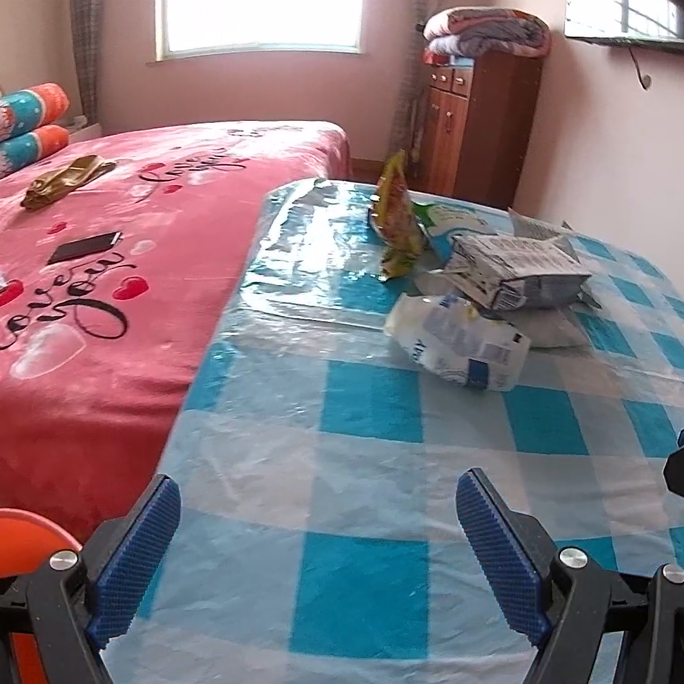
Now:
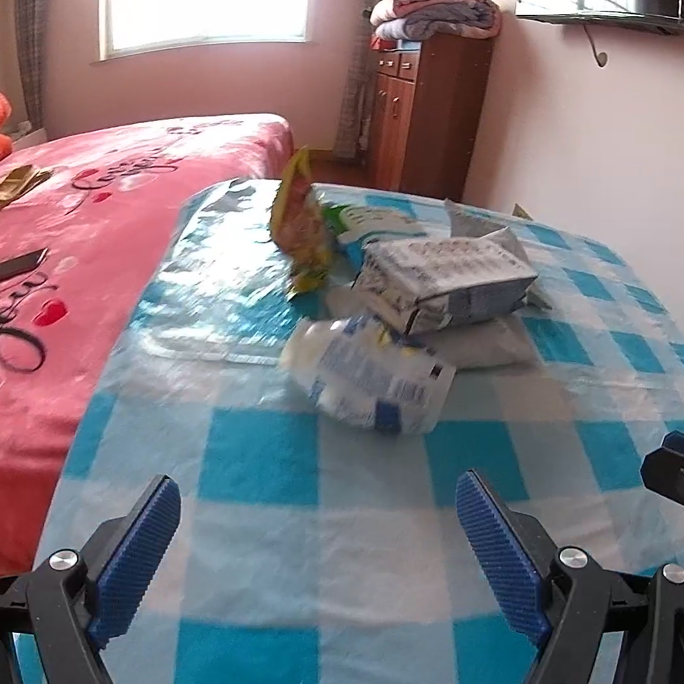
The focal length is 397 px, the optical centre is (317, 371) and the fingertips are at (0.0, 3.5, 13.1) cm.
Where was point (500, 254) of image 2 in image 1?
[560, 254]
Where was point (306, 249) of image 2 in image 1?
[403, 237]
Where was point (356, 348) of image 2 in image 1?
[451, 318]
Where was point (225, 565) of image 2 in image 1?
[347, 486]
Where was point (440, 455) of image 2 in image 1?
[517, 411]
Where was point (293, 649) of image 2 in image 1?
[408, 558]
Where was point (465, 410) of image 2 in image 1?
[534, 379]
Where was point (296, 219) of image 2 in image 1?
[396, 211]
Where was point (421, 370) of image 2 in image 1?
[505, 338]
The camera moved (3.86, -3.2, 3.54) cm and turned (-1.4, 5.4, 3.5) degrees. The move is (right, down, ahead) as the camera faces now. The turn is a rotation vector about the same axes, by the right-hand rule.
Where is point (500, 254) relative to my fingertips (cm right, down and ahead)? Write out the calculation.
Same point in image 1: (560, 254)
Lens distortion: too large to triangulate
Estimated depth: about 26.4 cm
Right of the camera: about 13.6 cm
Down from the camera: about -8.7 cm
Offset = (right, down, depth) - fingertips = (13.6, -8.7, 26.4) - (0.0, 3.5, 13.1) = (13.6, -12.2, 13.3) cm
Would closing now pinch that exact spot? no
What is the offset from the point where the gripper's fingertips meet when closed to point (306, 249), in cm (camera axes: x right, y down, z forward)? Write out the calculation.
Same point in image 1: (403, 237)
Lens distortion: too large to triangulate
Estimated depth: about 25.3 cm
Right of the camera: about -0.7 cm
Down from the camera: about -8.1 cm
Offset = (right, down, depth) - fingertips = (-0.7, -8.1, 25.3) - (0.0, 3.5, 13.1) = (-0.7, -11.6, 12.2) cm
Would closing now pinch that exact spot? no
